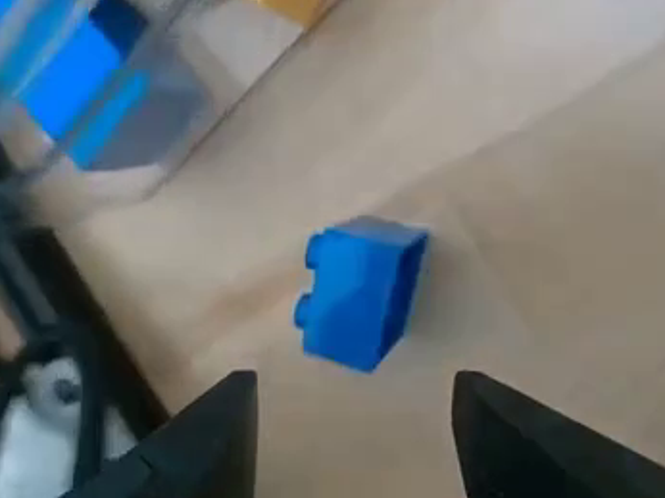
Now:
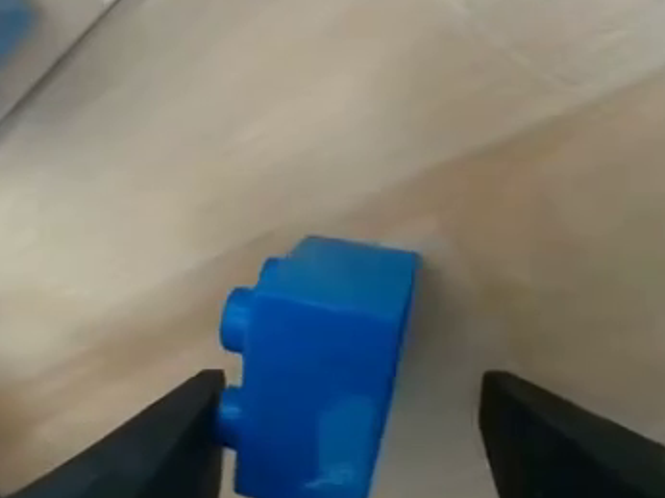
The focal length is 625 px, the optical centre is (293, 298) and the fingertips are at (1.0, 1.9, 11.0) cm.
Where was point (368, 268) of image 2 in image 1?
[390, 238]
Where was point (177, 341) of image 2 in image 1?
[288, 288]
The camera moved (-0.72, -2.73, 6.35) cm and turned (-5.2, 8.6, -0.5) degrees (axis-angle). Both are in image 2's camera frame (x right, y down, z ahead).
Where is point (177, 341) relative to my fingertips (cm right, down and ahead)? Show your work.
Same point in image 1: (288, 288)
Lens distortion: small
With the camera's turn undone = (288, 288) rotated by (5.2, -8.6, 0.5) degrees = (193, 230)
Disparity in y = 230 - 341 = -111 px
Pixels from centre = 230 - 298 = -68 px
Depth = (focal length · move down - pixels from centre · move ahead) / disparity = (625 · (-2.73) - (-68) · 6.35) / (-111) = (-1706.25 - (-431.8)) / (-111) = -1274.45 / (-111) = 11.5 cm
Right of the camera = (x - centre x) · depth / focal length = (177 - 293) · 11.5 / 625 = -2.1 cm
Down from the camera = (y - centre y) · depth / focal length = (341 - 298) · 11.5 / 625 = 0.8 cm
Offset = (right, down, depth) - fingertips = (-2.1, 0.8, 11.5) - (1.0, 1.9, 11.0) = (-3.1, -1.1, 0.5) cm
Between the fingers? maybe
